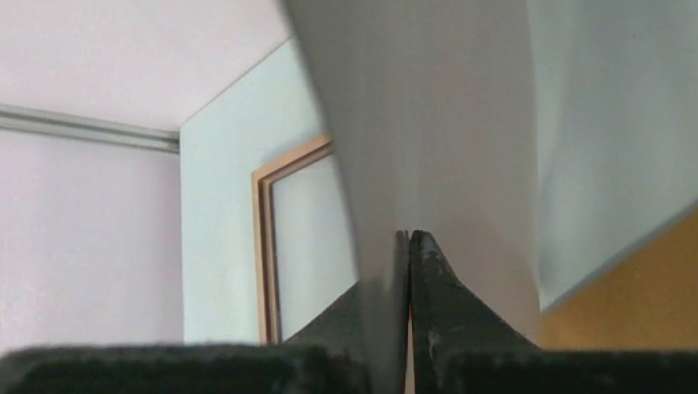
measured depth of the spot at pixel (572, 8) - 45.3 cm
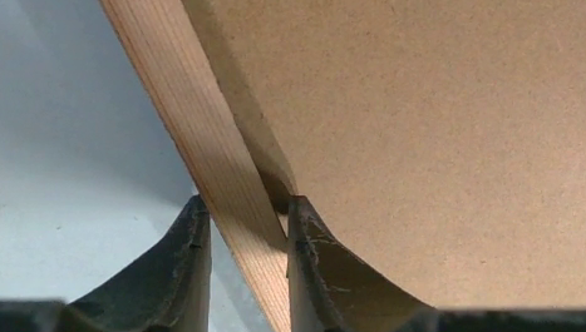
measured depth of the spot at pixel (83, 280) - 15.3 cm
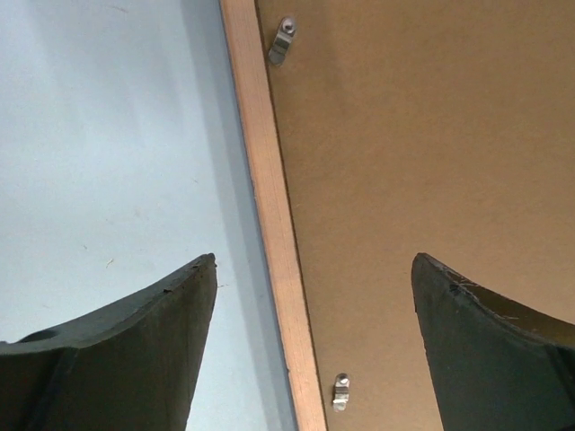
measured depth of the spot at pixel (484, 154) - 21.9 cm
